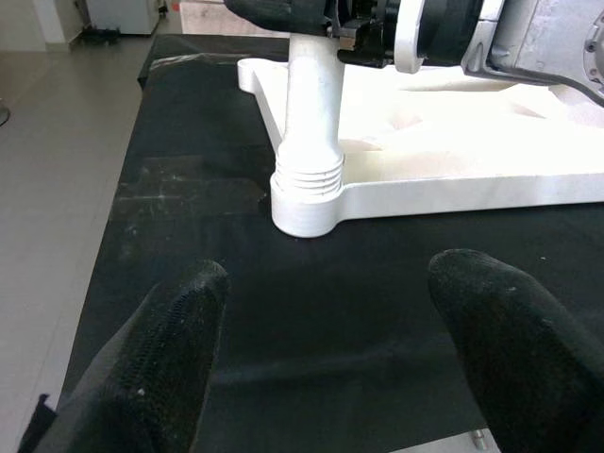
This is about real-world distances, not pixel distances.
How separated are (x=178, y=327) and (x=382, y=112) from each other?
445 millimetres

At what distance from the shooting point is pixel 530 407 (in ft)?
0.219

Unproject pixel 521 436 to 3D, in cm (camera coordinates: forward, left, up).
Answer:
(6.8, -3.8, -3.7)

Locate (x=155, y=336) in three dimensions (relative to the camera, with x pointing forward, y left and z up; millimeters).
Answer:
(68, 27, -19)

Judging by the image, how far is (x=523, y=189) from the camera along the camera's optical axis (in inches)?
12.78

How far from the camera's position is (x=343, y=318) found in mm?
240

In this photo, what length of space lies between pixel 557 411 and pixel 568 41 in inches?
6.57

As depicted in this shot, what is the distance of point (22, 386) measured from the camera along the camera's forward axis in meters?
0.806

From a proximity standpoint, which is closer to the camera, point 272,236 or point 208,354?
point 208,354

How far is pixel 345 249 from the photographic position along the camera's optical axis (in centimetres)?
28.7

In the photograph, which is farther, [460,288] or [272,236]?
[272,236]

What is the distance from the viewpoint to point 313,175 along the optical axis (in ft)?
0.893

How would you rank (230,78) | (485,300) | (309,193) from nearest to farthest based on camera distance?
(485,300) < (309,193) < (230,78)

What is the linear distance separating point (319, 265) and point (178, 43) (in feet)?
2.154

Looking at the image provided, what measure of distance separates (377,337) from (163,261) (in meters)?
0.152

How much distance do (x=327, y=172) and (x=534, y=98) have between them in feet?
1.312

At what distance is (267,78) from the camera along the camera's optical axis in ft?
1.626

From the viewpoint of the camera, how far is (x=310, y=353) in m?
0.220

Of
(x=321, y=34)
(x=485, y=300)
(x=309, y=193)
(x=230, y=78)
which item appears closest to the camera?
(x=485, y=300)

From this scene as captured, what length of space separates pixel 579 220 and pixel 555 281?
0.100 meters

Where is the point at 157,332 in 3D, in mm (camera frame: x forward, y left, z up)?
(69, 27, -19)

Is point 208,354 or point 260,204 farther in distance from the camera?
point 260,204

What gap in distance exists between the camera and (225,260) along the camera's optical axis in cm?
27.3
